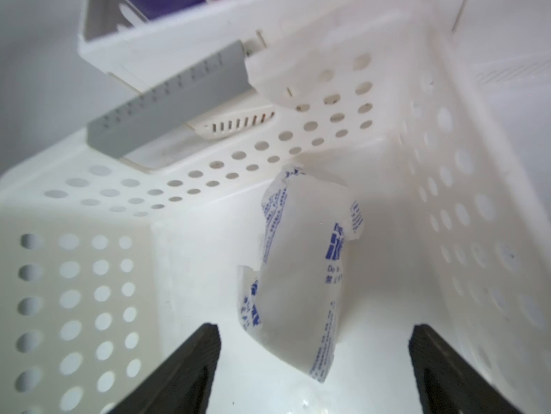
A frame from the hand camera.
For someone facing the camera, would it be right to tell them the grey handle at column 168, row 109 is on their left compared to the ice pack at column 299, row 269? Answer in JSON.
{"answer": "no"}
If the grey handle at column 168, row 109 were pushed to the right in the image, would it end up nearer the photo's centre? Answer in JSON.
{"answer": "yes"}
